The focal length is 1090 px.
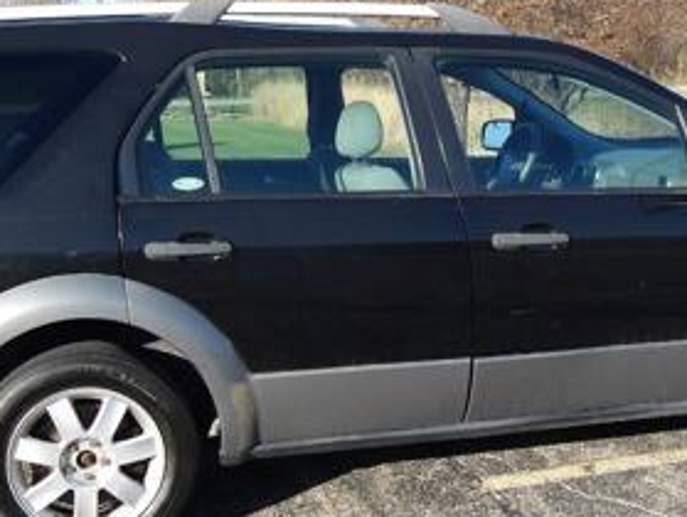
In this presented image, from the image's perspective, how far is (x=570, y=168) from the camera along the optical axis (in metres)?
4.19

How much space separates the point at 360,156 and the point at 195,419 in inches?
44.3

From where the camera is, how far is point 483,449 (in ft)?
14.7

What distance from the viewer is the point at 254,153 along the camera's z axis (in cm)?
386

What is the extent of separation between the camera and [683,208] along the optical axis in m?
4.12

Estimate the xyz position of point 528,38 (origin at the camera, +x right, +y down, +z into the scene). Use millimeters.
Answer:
(709, -841, 4191)

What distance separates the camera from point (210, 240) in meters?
3.65

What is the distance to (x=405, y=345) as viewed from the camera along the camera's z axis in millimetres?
3844

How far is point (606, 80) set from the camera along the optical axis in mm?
4220

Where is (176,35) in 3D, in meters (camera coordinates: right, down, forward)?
(-0.57, -0.77, 3.83)

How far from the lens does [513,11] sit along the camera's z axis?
13852 millimetres

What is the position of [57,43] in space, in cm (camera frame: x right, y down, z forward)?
(-96, -72, 375)

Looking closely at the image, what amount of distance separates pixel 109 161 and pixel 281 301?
0.73 meters

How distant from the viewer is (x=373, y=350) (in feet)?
12.5

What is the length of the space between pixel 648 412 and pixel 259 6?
2182 millimetres

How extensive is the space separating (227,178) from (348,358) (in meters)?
0.75

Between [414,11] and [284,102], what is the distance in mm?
686

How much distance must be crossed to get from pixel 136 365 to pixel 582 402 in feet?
5.48
